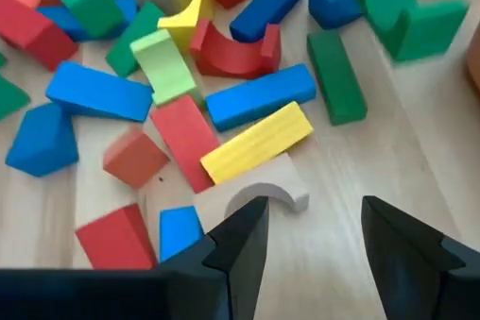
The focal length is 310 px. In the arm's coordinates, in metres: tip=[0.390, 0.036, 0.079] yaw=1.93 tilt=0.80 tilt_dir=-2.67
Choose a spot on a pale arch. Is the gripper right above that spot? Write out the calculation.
Pale arch: at (277, 173)
Going straight down, the gripper lands at: (320, 241)
Gap right in the image ≈ -0.022 m
Gap up in the image ≈ 0.034 m
Image right, in the arm's axes = (cos(yaw), sin(yaw)) = (cos(1.93), sin(1.93)) = (-0.352, 0.936)
Image up, in the arm's axes = (-sin(yaw), cos(yaw)) = (-0.936, -0.352)
Move = gap right × image right + gap up × image up = -0.022 × (-0.352, 0.936) + 0.034 × (-0.936, -0.352) = (-0.024, -0.033) m
Goal = tip + move = (0.390, 0.036) + (-0.024, -0.033) = (0.366, 0.003) m
Distance to move = √((-0.024)² + (-0.033)²) = 0.041 m
Lined up (within 0.02 m)? 0.041 ≥ 0.02, so no
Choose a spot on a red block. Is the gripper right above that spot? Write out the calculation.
Red block: at (187, 138)
Going straight down, the gripper lands at: (320, 241)
Gap right in the image ≈ -0.082 m
Gap up in the image ≈ 0.063 m
Image right, in the arm's axes = (cos(yaw), sin(yaw)) = (cos(1.93), sin(1.93)) = (-0.352, 0.936)
Image up, in the arm's axes = (-sin(yaw), cos(yaw)) = (-0.936, -0.352)
Move = gap right × image right + gap up × image up = -0.082 × (-0.352, 0.936) + 0.063 × (-0.936, -0.352) = (-0.030, -0.099) m
Goal = tip + move = (0.390, 0.036) + (-0.030, -0.099) = (0.360, -0.063) m
Distance to move = √((-0.030)² + (-0.099)²) = 0.103 m
Lined up (within 0.02 m)? 0.103 ≥ 0.02, so no
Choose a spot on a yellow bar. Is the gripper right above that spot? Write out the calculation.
Yellow bar: at (256, 141)
Going straight down, the gripper lands at: (320, 241)
Gap right in the image ≈ -0.038 m
Gap up in the image ≈ 0.059 m
Image right, in the arm's axes = (cos(yaw), sin(yaw)) = (cos(1.93), sin(1.93)) = (-0.352, 0.936)
Image up, in the arm's axes = (-sin(yaw), cos(yaw)) = (-0.936, -0.352)
Move = gap right × image right + gap up × image up = -0.038 × (-0.352, 0.936) + 0.059 × (-0.936, -0.352) = (-0.042, -0.056) m
Goal = tip + move = (0.390, 0.036) + (-0.042, -0.056) = (0.348, -0.020) m
Distance to move = √((-0.042)² + (-0.056)²) = 0.070 m
Lined up (within 0.02 m)? 0.070 ≥ 0.02, so no
